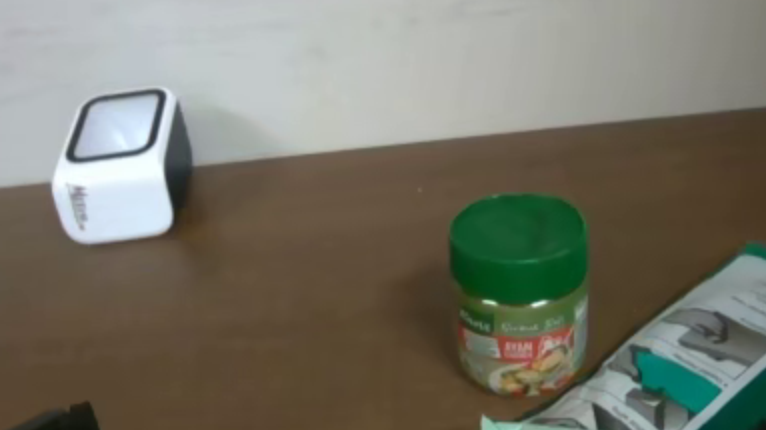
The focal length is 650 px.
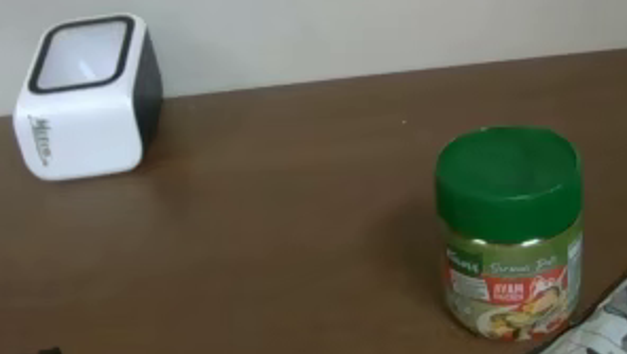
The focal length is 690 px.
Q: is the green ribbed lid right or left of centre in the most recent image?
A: right
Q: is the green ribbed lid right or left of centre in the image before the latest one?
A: right
